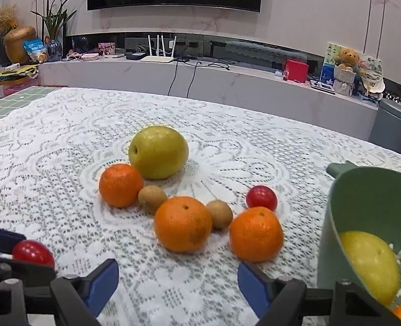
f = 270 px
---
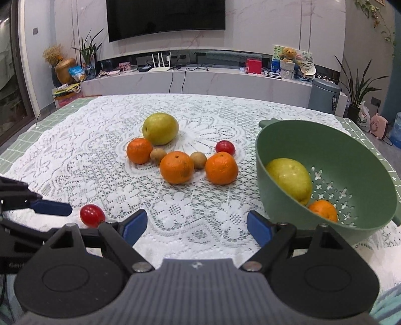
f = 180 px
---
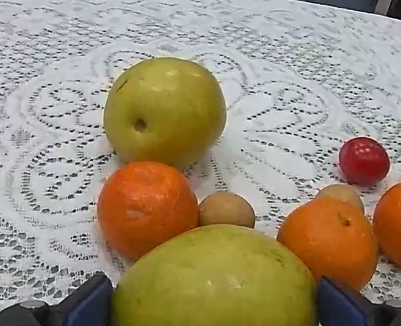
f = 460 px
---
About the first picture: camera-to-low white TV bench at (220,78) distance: 5 ft
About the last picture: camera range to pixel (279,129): 1 ft
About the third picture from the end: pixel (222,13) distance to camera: 5 ft
